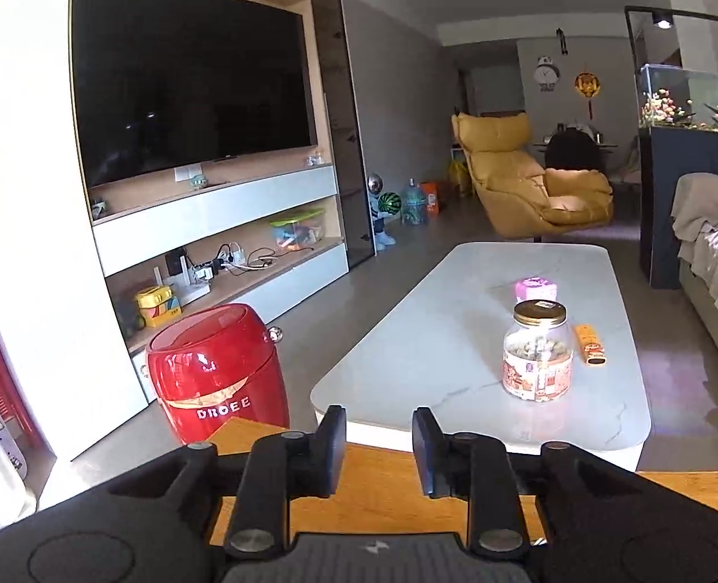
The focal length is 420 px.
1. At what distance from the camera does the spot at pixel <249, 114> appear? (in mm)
Approximately 2124 millimetres.
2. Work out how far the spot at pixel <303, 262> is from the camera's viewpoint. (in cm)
Approximately 243.8 centimetres.
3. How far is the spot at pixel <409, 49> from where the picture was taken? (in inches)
The depth is 166.4 inches.
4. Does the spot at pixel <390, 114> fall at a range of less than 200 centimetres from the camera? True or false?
False.
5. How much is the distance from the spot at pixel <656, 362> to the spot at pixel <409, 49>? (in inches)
Best guess: 168.0 inches.
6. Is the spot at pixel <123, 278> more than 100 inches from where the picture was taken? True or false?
False.
